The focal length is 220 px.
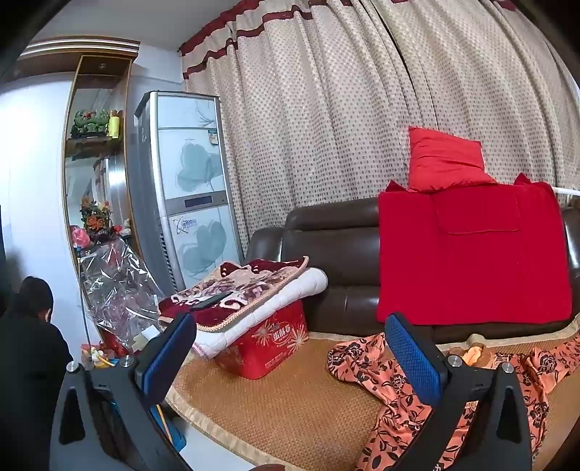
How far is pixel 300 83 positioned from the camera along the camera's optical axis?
1014 millimetres

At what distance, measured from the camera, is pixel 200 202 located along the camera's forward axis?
4.002 feet

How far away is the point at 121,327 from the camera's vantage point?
83.6cm

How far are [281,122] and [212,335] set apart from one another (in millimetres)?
1143

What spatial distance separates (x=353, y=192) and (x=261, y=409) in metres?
1.008

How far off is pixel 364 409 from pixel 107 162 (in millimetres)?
2021

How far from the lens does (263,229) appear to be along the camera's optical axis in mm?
1301

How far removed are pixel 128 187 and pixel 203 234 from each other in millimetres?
609

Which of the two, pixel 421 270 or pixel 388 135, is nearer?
pixel 421 270

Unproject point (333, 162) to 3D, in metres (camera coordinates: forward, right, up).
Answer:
(1.072, 0.232, 0.448)

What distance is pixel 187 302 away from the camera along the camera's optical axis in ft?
2.183

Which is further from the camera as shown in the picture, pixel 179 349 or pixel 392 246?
pixel 392 246

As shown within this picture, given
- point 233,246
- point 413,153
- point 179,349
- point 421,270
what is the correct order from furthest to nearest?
point 233,246 → point 413,153 → point 421,270 → point 179,349

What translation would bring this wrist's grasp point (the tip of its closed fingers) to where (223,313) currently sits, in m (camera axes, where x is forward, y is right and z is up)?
(0.368, -0.152, -0.116)

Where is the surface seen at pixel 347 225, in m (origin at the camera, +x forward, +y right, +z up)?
(0.931, 0.251, 0.104)

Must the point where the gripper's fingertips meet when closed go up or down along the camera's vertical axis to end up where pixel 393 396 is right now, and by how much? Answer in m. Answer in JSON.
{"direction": "down", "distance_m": 0.313}

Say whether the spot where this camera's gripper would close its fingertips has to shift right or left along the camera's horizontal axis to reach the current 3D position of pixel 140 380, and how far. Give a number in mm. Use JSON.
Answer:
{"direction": "left", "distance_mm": 55}

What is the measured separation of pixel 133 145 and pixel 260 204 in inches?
39.22

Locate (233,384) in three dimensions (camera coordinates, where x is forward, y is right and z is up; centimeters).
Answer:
(58.5, -16.8, -41.6)

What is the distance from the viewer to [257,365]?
1.934 feet

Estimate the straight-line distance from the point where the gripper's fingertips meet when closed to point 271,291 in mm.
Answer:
480

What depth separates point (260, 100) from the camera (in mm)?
1145

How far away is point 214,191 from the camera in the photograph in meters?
1.295

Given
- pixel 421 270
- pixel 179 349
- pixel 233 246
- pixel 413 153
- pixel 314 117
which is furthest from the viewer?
pixel 233 246

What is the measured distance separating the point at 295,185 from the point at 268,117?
457mm

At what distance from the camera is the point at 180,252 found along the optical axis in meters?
1.120
